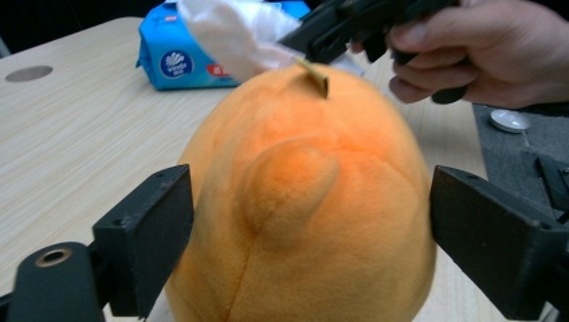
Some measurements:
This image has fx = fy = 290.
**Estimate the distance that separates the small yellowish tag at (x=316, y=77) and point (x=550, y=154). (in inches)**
63.4 in

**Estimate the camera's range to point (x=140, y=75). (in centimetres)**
36.0 cm

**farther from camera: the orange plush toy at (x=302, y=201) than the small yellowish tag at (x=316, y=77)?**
no

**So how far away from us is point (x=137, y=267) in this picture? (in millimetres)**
63 mm

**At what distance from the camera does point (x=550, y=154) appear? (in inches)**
48.8 in

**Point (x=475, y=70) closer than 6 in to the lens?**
no

